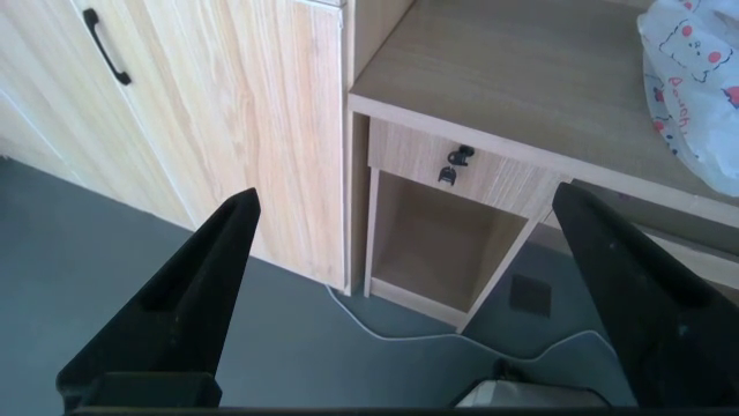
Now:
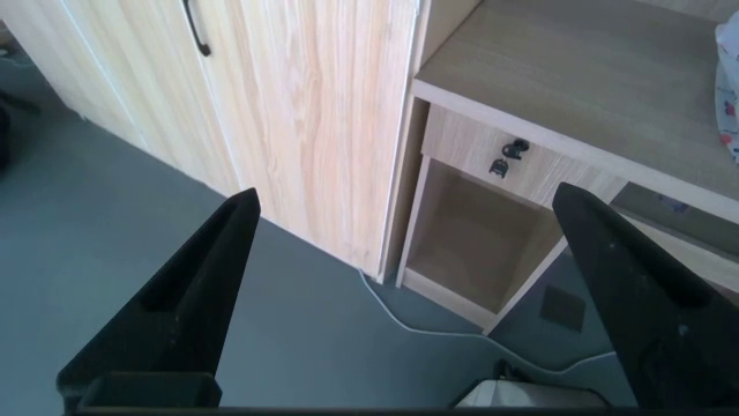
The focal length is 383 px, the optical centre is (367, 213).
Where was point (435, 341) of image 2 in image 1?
[410, 347]
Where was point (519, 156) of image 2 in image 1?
[465, 162]
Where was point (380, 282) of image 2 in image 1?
[348, 294]
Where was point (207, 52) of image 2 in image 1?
[126, 81]
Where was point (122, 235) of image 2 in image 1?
[66, 279]
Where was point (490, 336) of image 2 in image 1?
[463, 334]
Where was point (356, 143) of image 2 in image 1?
[300, 162]
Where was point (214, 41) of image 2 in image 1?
[132, 68]
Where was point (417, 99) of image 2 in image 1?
[356, 114]
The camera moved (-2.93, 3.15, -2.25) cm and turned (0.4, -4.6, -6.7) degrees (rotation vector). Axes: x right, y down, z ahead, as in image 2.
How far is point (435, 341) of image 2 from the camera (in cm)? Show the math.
Same point in image 1: (410, 347)
Lens distortion: small
With the camera's turn undone = (410, 347) rotated by (-0.4, 4.6, 6.7) degrees = (425, 357)
Parallax in y = 357 − 341 = 16 px
Pixels from centre = 357 − 213 = 144 px
Depth = (focal length × move down − pixels from centre × move ahead) / parallax = (383 × 3.15 − 144 × (-2.25)) / 16 = (1206.45 − (-324)) / 16 = 1530.45 / 16 = 95.7 cm
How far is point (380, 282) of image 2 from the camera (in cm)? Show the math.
Same point in image 1: (348, 294)
Lens distortion: small
With the camera's turn undone = (348, 294) rotated by (-0.4, 4.6, 6.7) degrees = (369, 296)
Parallax in y = 296 − 282 = 14 px
Pixels from centre = 296 − 213 = 83 px
Depth = (focal length × move down − pixels from centre × move ahead) / parallax = (383 × 3.15 − 83 × (-2.25)) / 14 = (1206.45 − (-186.75)) / 14 = 1393.2 / 14 = 99.5 cm
